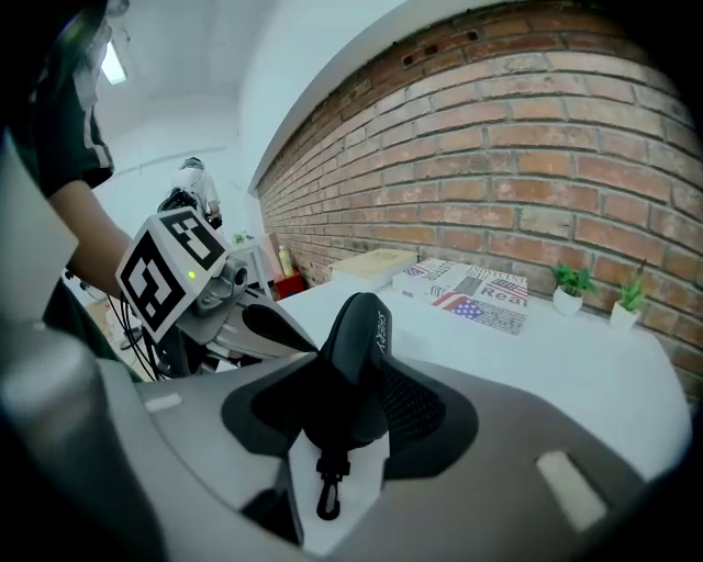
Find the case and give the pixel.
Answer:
(357,352)

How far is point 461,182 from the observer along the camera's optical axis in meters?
0.32

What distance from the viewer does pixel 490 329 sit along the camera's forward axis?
0.679 feet

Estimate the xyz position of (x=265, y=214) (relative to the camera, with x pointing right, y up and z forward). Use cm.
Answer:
(-107.6, 75.4, 189.3)

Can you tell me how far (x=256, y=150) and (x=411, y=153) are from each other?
4.436 ft

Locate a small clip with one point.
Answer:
(327, 489)

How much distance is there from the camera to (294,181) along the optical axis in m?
0.99

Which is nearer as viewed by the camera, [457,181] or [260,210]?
[457,181]

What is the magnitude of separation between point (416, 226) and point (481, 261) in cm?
19.8

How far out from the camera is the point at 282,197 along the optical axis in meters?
1.23

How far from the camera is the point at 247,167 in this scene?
150.2 centimetres

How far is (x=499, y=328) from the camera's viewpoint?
200 mm

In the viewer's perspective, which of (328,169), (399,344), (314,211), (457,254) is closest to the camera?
(399,344)

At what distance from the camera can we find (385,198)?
503 millimetres

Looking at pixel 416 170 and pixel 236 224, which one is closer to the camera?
pixel 416 170

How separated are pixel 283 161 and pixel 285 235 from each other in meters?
0.63

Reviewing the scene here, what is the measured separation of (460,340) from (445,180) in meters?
0.36

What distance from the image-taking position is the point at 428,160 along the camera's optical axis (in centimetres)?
35.5

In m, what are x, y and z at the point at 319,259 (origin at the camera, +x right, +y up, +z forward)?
(-0.197, 0.093, 1.011)
